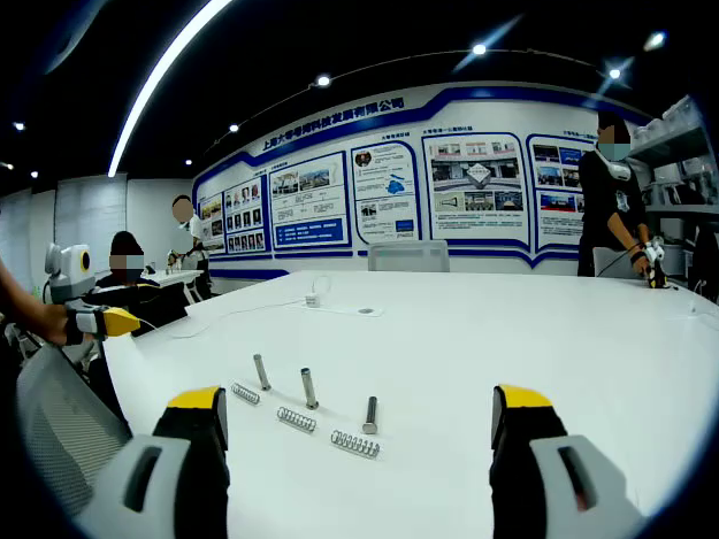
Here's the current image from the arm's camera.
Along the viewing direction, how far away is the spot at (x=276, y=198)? Close to 2.936 m.
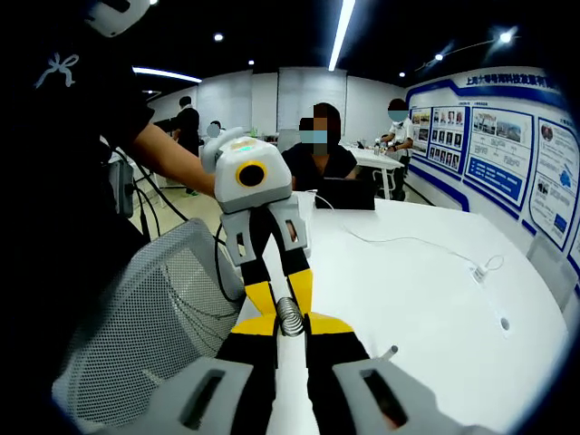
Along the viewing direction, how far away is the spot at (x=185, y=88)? Close to 3.789 m.
